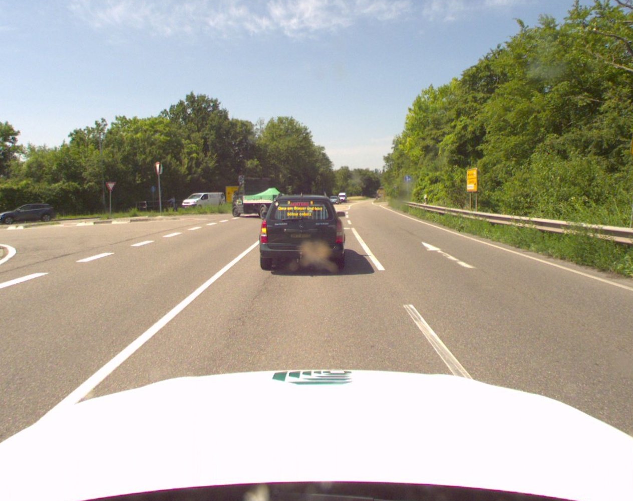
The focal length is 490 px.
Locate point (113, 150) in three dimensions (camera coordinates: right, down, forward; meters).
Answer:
(-21.08, -10.28, 48.96)

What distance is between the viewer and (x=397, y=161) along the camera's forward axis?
228 feet

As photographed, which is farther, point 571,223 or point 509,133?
point 509,133

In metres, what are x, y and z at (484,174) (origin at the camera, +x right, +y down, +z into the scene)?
(8.44, -3.83, 24.38)

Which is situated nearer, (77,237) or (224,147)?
(77,237)

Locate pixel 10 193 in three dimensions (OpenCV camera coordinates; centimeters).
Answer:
(-2687, -497, 4165)

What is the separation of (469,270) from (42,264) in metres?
8.76

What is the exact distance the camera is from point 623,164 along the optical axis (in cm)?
1477

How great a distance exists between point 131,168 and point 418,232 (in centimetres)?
4329

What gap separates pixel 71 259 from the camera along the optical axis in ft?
36.4

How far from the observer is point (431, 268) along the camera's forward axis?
961 cm

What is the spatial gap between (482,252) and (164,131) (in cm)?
5083

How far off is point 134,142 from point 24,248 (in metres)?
40.3

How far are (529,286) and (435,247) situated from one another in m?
5.25

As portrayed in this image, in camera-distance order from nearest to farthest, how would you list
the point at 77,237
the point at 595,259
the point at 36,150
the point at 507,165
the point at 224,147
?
1. the point at 595,259
2. the point at 77,237
3. the point at 507,165
4. the point at 36,150
5. the point at 224,147

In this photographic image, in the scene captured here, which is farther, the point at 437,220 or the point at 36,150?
the point at 36,150

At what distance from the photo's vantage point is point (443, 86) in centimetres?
4929

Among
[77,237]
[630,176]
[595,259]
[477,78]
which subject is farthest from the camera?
[477,78]

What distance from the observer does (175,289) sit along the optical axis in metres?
7.59

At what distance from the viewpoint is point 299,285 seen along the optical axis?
324 inches

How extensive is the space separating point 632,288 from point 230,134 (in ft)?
205

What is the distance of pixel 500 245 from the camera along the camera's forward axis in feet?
44.2

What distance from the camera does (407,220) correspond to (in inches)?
979
